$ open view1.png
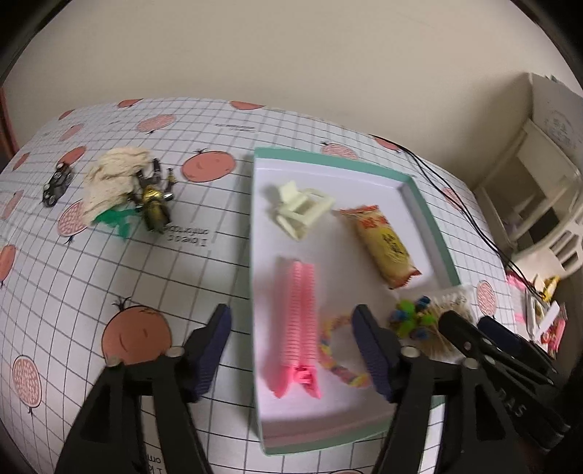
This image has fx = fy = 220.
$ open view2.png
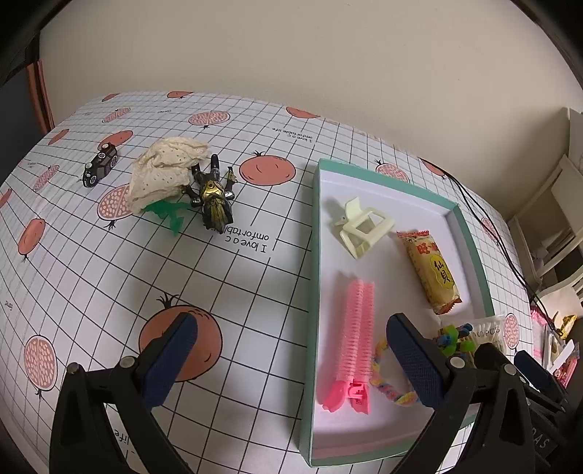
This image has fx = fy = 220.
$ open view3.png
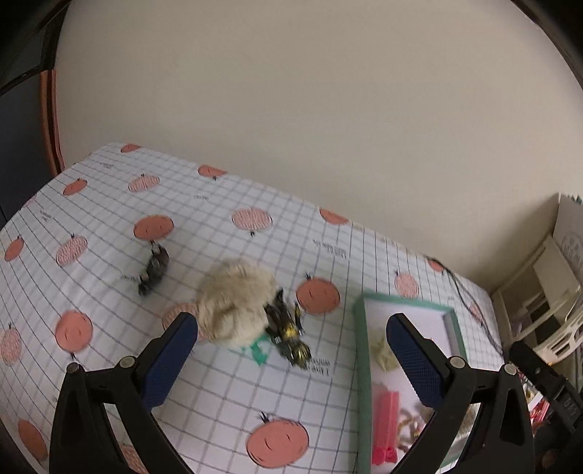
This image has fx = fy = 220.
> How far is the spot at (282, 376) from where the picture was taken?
9.3 in
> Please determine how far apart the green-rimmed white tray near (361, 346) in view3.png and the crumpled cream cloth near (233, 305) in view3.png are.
7.0 in
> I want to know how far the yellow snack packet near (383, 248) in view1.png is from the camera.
8.1 in
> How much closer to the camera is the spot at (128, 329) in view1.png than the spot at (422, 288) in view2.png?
2.7 in
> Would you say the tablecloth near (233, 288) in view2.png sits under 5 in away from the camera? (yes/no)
no
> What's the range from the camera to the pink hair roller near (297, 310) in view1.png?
6.3 in
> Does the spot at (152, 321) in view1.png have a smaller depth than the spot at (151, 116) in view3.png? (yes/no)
yes
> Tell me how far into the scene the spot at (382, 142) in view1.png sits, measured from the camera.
15.4 in
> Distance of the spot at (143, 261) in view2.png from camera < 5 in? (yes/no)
no
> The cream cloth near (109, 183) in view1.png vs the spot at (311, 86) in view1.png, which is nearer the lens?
the cream cloth near (109, 183) in view1.png
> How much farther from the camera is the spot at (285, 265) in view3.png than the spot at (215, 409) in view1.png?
8.8 in
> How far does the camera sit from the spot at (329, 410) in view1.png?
5.6 in
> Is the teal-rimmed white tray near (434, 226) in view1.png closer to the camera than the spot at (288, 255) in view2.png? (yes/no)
no
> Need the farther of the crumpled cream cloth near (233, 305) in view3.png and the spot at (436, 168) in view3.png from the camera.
the spot at (436, 168) in view3.png
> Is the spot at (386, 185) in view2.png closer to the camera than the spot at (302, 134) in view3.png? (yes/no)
yes
